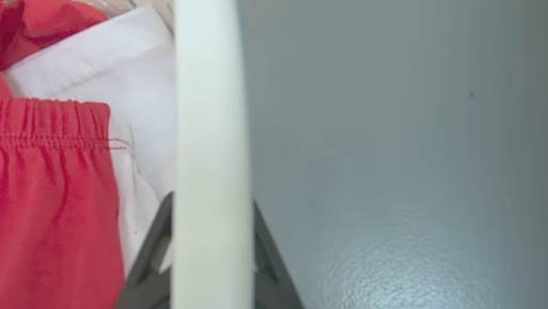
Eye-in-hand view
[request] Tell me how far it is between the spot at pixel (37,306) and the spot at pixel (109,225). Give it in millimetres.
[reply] 36 millimetres
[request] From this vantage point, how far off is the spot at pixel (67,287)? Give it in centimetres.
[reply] 17.0 centimetres
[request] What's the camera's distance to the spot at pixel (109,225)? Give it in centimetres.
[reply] 17.7 centimetres
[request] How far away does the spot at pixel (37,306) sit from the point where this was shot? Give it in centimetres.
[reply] 16.4 centimetres
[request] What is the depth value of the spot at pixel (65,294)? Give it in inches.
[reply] 6.6 inches
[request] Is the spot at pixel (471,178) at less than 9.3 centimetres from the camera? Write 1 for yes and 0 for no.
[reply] 0
